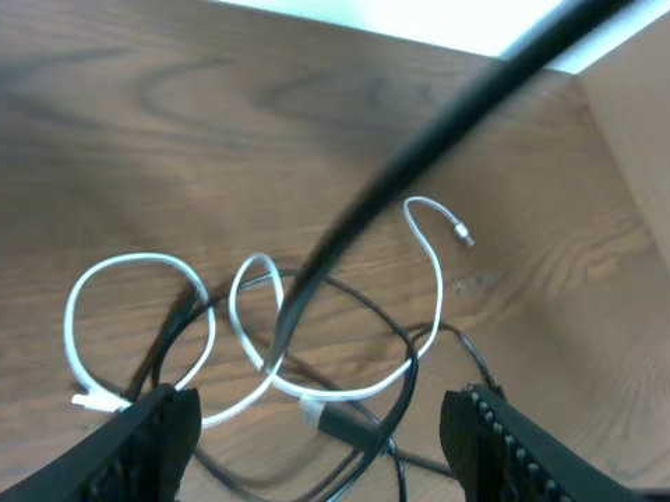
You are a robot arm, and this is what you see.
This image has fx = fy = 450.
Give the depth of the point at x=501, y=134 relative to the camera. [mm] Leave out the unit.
618

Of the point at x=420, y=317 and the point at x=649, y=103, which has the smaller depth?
point at x=420, y=317

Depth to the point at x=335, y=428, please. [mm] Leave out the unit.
327

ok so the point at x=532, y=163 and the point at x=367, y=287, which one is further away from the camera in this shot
point at x=532, y=163

